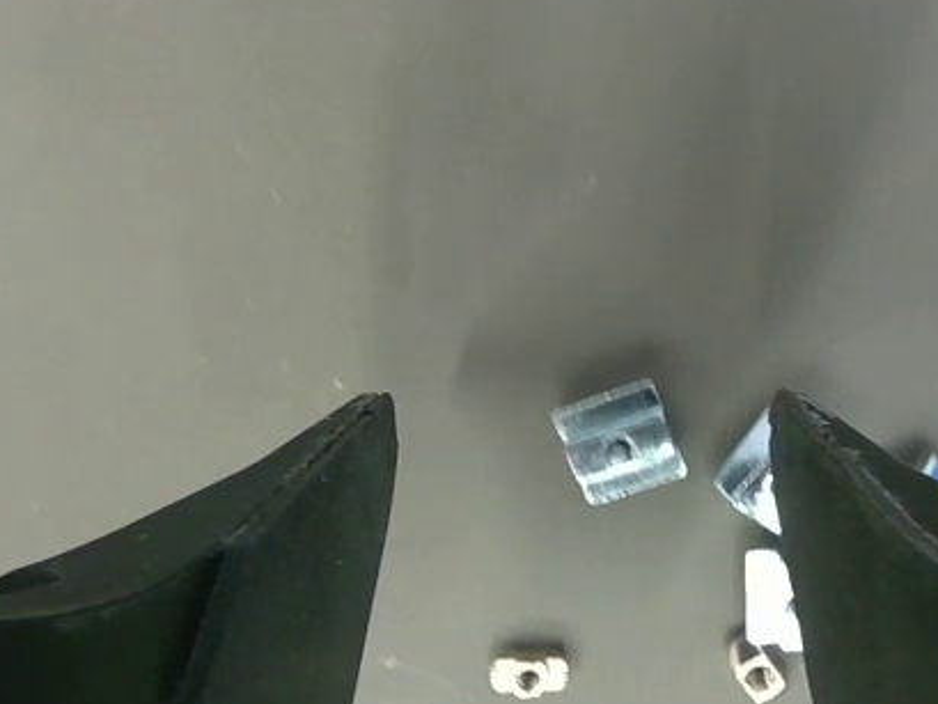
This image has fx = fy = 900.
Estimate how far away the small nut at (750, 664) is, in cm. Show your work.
Physical size ≈ 1.4 cm
Opposite edges: (732, 640), (774, 695)
Size in pixels = √((774 − 732)² + (695 − 640)²) = 69 px
Depth = focal length × physical size ÷ size in pixels = 900 × 1.4 ÷ 69 = 18.3 cm
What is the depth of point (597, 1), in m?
0.149
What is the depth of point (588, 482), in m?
0.168
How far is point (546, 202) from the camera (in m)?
0.158
